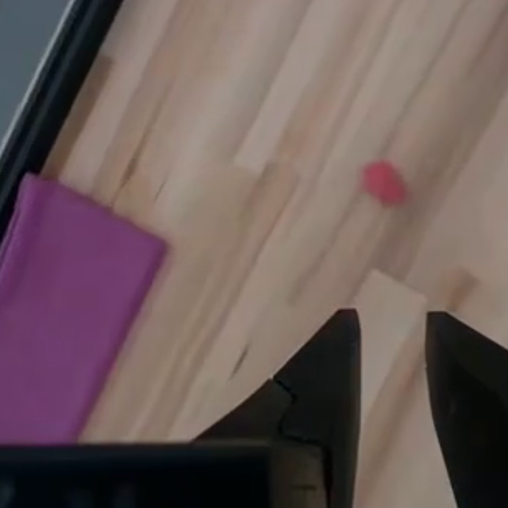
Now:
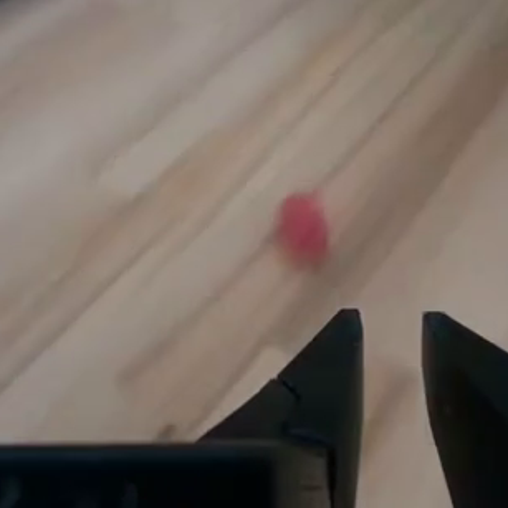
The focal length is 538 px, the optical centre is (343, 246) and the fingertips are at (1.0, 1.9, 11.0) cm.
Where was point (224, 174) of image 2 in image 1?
[318, 136]
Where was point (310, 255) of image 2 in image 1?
[393, 198]
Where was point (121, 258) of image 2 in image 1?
[267, 221]
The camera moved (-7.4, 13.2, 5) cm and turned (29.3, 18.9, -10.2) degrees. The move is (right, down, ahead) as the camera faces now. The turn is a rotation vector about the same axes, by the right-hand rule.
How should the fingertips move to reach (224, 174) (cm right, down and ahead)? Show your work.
Match in image 1: (318, 136)
Lens distortion: small
Without the rotation = (318, 136) rotated by (-29.3, -18.9, 10.2) degrees = (120, 401)
Disparity in y = 401 − 174 = 227 px
Pixels from centre = 401 − 246 = 155 px
Depth = (focal length × move down − pixels from centre × move ahead) ÷ disparity = (538 × 13.2 − 155 × 5) ÷ 227 = (7101.6 − 775) ÷ 227 = 6326.6 ÷ 227 = 27.9 cm
Right of the camera = (x − centre x) × depth ÷ focal length = (224 − 343) × 27.9 ÷ 538 = -6.2 cm
Down from the camera = (y − centre y) × depth ÷ focal length = (174 − 246) × 27.9 ÷ 538 = -3.7 cm
Offset = (right, down, depth) − fingertips = (-6.2, -3.7, 27.9) − (1.0, 1.9, 11.0) = (-7.2, -5.6, 16.9) cm
Is that point where the fingertips would close? no
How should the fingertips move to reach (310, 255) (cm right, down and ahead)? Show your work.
Match in image 1: (393, 198)
Lens distortion: small
Without the rotation = (393, 198) rotated by (-29.3, -18.9, 10.2) degrees = (187, 485)
Disparity in y = 485 − 255 = 230 px
Pixels from centre = 485 − 246 = 239 px
Depth = (focal length × move down − pixels from centre × move ahead) ÷ disparity = (538 × 13.2 − 239 × 5) ÷ 230 = (7101.6 − 1195) ÷ 230 = 5906.6 ÷ 230 = 25.7 cm
Right of the camera = (x − centre x) × depth ÷ focal length = (310 − 343) × 25.7 ÷ 538 = -1.6 cm
Down from the camera = (y − centre y) × depth ÷ focal length = (255 − 246) × 25.7 ÷ 538 = 0.4 cm
Offset = (right, down, depth) − fingertips = (-1.6, 0.4, 25.7) − (1.0, 1.9, 11.0) = (-2.6, -1.5, 14.7) cm
Is that point where the fingertips would close? no
